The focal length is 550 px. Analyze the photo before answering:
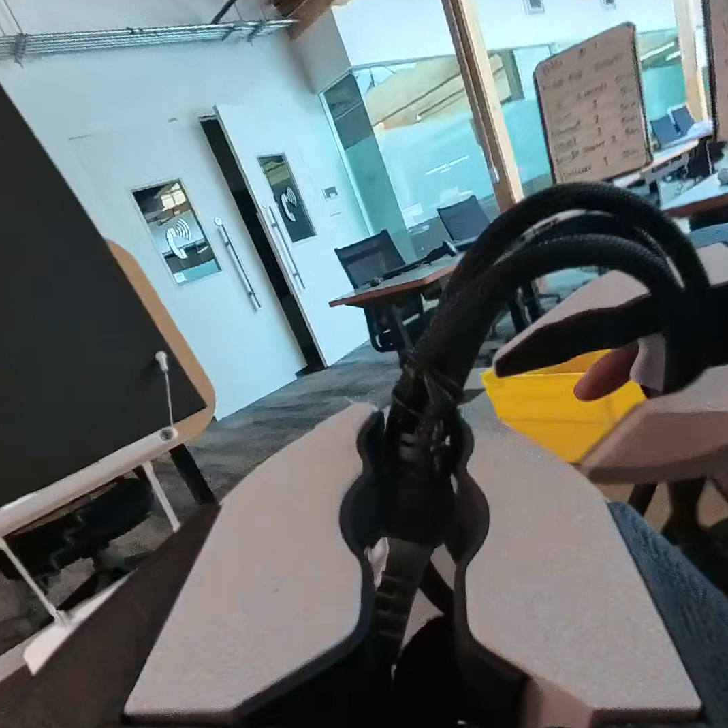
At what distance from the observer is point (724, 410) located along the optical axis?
0.421 feet

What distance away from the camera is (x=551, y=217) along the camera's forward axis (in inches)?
5.97

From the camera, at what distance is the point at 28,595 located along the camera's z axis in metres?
2.657

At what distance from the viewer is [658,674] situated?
0.058 meters

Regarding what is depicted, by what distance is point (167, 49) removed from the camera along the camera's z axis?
5.228 metres

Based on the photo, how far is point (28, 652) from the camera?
58.1 cm

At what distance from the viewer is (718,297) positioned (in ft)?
0.564

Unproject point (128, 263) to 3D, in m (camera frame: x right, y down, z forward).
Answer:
(-0.248, -0.097, 0.647)

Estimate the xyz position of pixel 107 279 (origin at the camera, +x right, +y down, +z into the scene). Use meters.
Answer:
(-0.263, -0.078, 0.631)

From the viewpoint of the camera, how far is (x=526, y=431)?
545mm

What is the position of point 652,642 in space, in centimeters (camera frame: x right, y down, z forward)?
(3.7, 3.6, 6.2)

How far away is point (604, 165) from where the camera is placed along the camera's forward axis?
1.490m

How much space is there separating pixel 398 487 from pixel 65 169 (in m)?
5.231
